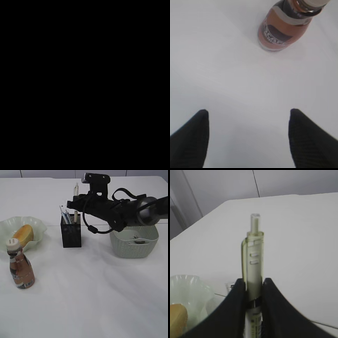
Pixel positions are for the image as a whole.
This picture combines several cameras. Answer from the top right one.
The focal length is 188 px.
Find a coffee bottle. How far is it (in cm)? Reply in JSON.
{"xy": [288, 22], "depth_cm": 21.9}
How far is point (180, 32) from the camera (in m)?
0.301
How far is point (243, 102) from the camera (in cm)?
30.4
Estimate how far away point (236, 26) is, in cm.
31.6
